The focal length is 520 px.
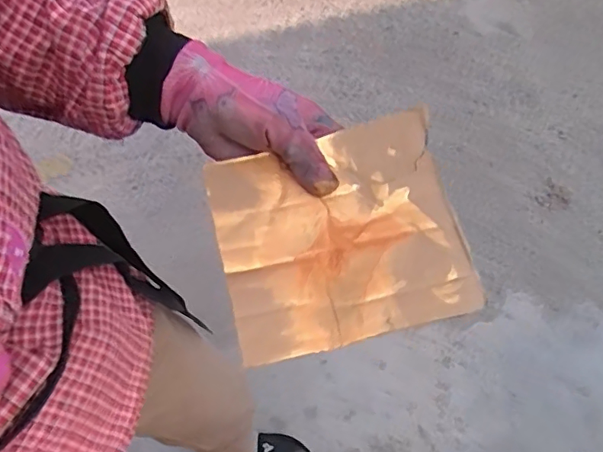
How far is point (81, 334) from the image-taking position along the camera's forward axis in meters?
0.382

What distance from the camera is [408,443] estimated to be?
1.095 metres

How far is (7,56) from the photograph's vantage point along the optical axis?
1.107 feet

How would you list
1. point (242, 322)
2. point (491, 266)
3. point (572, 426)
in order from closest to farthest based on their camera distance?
point (242, 322) → point (572, 426) → point (491, 266)

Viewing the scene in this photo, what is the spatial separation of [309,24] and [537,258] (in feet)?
3.816

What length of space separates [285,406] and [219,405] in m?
0.513

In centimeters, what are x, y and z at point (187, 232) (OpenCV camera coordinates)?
(-33.9, 2.1, 158.0)

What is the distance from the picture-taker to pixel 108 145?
1.590m

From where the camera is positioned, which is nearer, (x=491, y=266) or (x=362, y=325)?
(x=362, y=325)

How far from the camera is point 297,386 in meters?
1.198

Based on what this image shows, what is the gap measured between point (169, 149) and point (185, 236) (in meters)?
0.272

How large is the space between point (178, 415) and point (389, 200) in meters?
0.448

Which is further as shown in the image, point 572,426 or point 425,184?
point 572,426

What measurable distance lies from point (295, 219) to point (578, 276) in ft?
3.882

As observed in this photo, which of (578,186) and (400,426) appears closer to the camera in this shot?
(400,426)

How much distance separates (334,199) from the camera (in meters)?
0.345

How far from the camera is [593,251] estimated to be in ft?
4.304

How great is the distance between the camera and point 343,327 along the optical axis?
12.10 inches

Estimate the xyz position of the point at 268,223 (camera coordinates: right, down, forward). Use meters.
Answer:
(-0.021, -0.001, 0.334)

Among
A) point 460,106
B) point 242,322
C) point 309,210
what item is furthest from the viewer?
point 460,106

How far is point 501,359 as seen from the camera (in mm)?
1158

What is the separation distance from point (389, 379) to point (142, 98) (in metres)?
0.980

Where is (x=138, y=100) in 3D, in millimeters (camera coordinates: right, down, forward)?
(-109, -84, 356)
